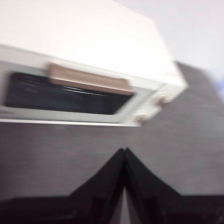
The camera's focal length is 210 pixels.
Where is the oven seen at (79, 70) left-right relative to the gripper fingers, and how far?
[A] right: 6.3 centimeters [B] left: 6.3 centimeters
[B] left: 6.3 centimeters
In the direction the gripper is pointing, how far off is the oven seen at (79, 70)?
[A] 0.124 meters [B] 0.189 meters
[B] 0.189 meters
